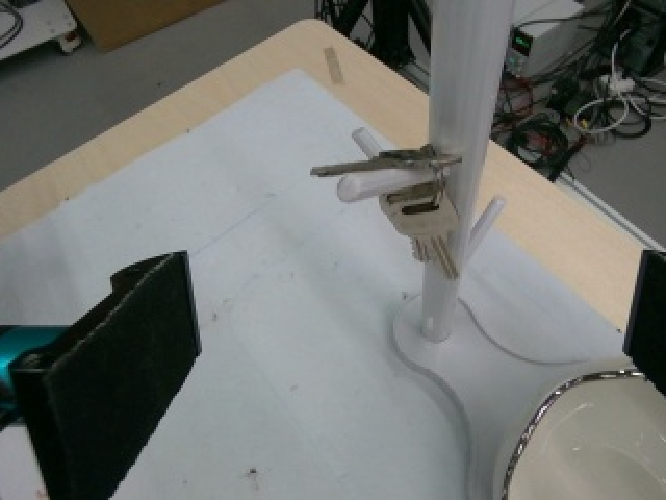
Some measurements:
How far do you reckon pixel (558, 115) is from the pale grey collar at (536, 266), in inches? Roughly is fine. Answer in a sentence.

I can't tell, because I don't see any pale grey collar.

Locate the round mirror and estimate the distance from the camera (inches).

No round mirror in view, so I can't say.

